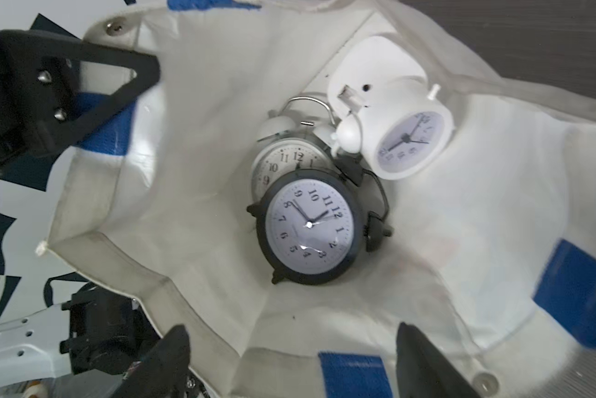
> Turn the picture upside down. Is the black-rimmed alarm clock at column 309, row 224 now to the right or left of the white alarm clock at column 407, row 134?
right
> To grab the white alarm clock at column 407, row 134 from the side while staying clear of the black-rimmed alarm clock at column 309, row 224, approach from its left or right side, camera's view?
right
